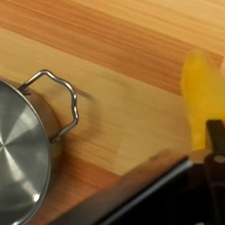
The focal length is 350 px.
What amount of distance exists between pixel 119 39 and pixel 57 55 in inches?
1.70

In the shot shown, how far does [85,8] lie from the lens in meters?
0.227

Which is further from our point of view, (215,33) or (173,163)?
(215,33)

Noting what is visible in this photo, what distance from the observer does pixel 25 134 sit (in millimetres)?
247

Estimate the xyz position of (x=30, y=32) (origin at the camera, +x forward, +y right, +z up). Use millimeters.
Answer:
(242, -52, 52)

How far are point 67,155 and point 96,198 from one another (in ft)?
0.457

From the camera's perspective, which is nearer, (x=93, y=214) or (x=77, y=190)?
(x=93, y=214)

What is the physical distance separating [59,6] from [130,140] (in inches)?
3.81

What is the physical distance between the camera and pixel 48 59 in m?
0.240

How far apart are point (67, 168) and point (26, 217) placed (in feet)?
0.126

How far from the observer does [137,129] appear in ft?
0.735

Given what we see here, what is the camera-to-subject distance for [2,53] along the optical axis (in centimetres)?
25.1

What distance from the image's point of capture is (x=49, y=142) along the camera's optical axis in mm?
208

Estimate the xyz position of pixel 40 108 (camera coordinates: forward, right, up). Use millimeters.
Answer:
(222, -42, 3)

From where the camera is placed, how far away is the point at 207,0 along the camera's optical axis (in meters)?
0.200

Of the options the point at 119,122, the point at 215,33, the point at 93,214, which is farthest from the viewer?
the point at 119,122

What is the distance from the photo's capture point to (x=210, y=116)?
16.5cm

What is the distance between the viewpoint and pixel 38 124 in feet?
0.793

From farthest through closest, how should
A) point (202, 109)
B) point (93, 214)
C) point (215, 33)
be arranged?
point (215, 33), point (202, 109), point (93, 214)

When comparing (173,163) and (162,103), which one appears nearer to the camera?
(173,163)

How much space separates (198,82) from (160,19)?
53 millimetres

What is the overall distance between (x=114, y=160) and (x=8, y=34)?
108 mm

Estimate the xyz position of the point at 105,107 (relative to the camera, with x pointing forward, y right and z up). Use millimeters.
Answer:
(230, -4, 3)
